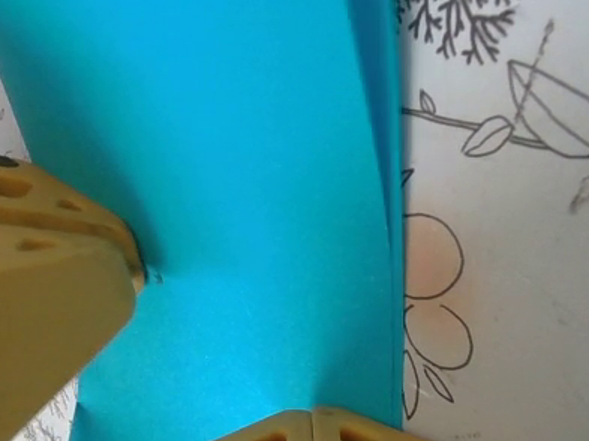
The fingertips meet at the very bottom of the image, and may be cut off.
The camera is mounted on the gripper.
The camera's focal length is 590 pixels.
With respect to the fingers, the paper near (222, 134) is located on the left.
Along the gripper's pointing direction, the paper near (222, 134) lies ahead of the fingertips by 1.3 centimetres.
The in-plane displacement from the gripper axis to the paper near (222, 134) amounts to 1.4 centimetres to the left and 4.6 centimetres up.
